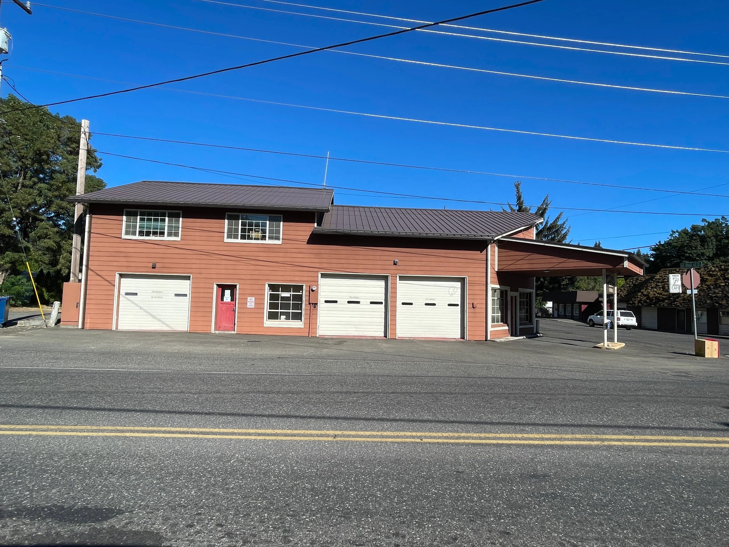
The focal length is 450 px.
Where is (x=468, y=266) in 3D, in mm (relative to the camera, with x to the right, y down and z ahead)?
(4317, -303, 18969)

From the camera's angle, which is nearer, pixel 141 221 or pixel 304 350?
pixel 304 350

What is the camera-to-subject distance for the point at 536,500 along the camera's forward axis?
3508 millimetres

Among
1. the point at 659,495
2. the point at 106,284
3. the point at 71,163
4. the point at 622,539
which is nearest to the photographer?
the point at 622,539

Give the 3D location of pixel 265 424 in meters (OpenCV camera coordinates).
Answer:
(-1.16, 1.77, 5.30)

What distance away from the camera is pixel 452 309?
1898cm

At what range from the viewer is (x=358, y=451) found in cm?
450

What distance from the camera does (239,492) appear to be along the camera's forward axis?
11.5ft

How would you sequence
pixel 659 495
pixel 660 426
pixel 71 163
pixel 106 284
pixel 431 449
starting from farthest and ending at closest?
1. pixel 71 163
2. pixel 106 284
3. pixel 660 426
4. pixel 431 449
5. pixel 659 495

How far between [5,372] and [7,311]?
486 inches

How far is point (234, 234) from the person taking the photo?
18672mm

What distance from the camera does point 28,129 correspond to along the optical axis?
33.8m

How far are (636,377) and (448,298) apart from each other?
9471 mm

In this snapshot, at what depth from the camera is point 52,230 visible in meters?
32.6

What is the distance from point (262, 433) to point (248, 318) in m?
13.8

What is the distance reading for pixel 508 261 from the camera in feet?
63.0

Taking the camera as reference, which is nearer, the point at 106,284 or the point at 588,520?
the point at 588,520

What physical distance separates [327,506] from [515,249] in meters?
17.2

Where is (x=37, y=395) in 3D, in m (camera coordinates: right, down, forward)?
(-4.59, 1.72, 6.39)

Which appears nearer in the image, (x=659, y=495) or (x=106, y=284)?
(x=659, y=495)

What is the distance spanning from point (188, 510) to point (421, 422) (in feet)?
10.0

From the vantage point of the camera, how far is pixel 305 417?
568 centimetres

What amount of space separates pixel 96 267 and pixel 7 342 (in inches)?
232
